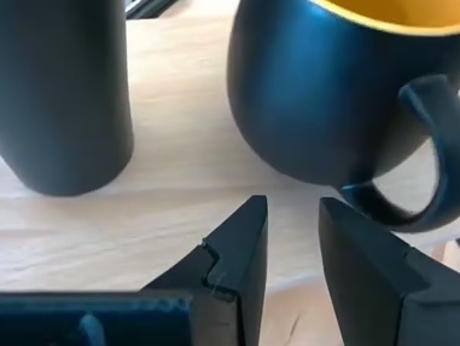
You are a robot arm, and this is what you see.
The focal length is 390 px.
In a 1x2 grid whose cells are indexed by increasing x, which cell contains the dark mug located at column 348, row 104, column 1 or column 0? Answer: column 1
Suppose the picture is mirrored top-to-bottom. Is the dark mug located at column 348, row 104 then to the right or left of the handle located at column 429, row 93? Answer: left
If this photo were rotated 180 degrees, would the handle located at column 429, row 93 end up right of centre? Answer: no
